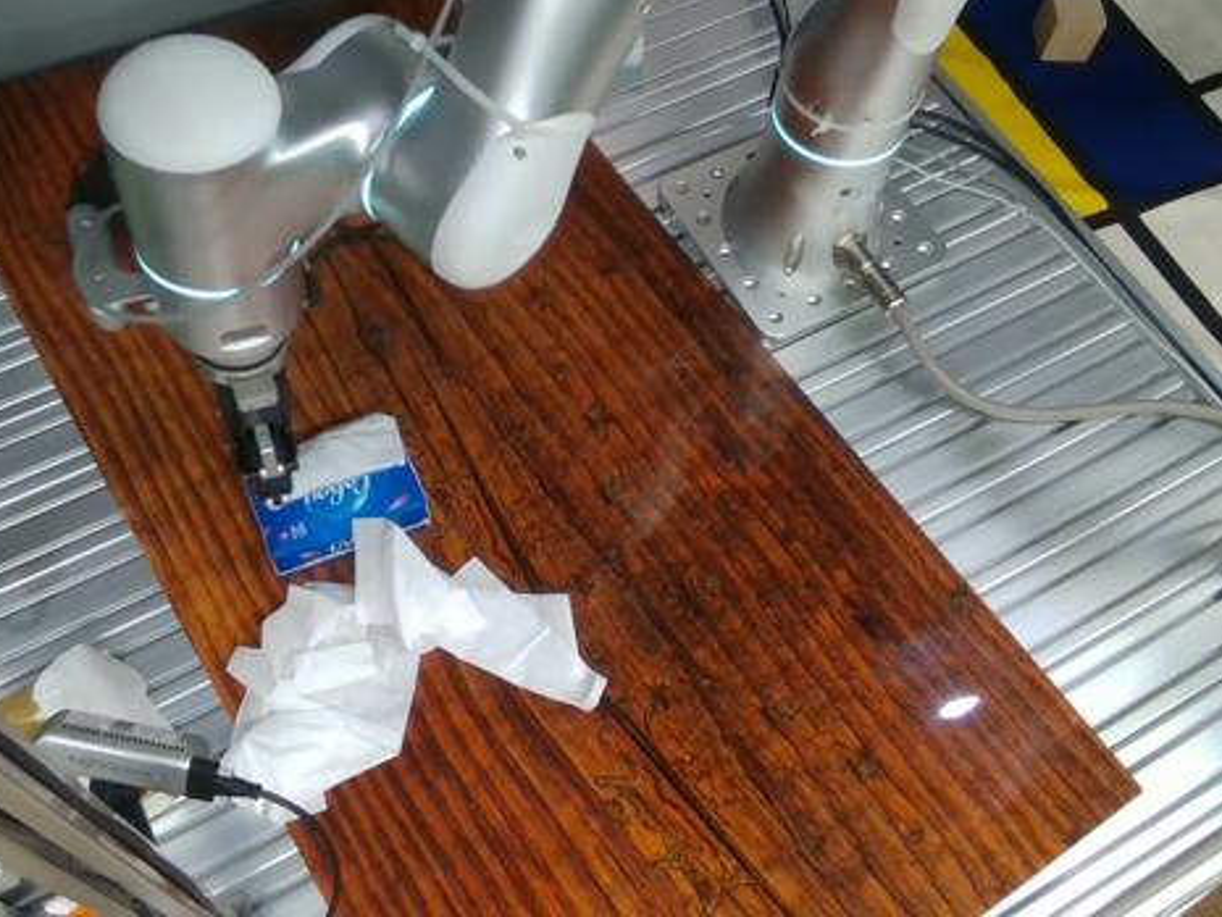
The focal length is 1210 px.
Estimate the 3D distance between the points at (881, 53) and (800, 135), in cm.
12.2
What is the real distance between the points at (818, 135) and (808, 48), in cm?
7.9
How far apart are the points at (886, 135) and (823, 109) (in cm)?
6.5
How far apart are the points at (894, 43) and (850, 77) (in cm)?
5.0
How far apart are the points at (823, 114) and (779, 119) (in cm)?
6.3
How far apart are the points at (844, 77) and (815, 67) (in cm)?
2.8
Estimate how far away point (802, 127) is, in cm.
106.4
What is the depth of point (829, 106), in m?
1.027
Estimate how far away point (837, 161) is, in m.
1.075
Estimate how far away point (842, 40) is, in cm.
97.5
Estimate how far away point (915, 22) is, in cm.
92.6
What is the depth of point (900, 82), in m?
0.994
